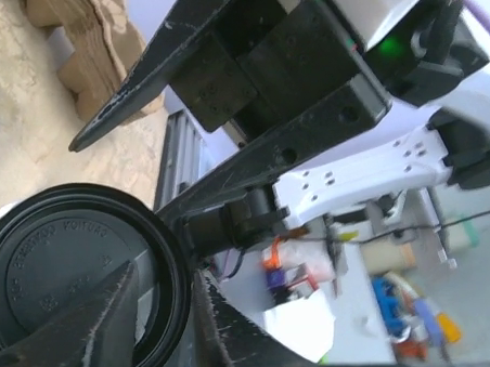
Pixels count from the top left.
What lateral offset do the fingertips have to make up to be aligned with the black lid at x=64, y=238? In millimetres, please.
45 millimetres left
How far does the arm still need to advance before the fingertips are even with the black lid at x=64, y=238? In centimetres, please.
~3.2 centimetres
